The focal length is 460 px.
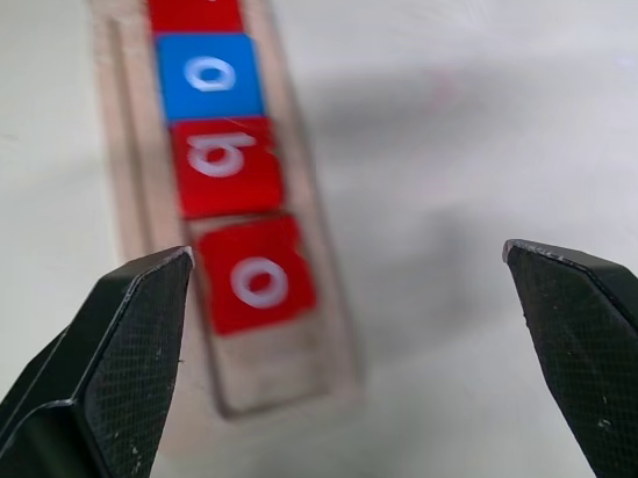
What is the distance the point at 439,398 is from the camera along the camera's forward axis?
139 millimetres

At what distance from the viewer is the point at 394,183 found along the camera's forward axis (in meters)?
0.15

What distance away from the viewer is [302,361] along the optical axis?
129 mm

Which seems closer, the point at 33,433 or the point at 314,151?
the point at 33,433

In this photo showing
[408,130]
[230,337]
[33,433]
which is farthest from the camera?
[408,130]

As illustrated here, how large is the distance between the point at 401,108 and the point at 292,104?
4.2 cm

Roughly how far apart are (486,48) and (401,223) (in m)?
0.09

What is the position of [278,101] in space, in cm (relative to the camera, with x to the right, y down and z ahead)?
(-1.3, -4.4, 14.4)

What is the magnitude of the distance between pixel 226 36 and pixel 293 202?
0.06 m

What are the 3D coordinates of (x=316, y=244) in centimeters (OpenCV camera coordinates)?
(-0.1, 0.2, 13.7)

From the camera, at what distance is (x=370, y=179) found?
15.1 centimetres

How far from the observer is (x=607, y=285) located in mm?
73

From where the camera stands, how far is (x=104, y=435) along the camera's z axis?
0.200 ft

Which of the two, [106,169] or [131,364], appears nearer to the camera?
[131,364]

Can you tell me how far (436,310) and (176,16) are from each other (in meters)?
0.12

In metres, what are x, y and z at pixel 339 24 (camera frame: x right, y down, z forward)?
(0.008, -0.078, 0.164)

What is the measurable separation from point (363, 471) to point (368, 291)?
5.1cm

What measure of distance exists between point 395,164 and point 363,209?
0.02 metres

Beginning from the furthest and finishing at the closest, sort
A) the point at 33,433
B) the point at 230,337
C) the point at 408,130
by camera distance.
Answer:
the point at 408,130, the point at 230,337, the point at 33,433

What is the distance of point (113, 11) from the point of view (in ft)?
0.45

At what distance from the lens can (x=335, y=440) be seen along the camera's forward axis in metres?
0.13

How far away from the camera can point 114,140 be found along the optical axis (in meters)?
0.13

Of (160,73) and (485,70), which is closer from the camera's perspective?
(160,73)
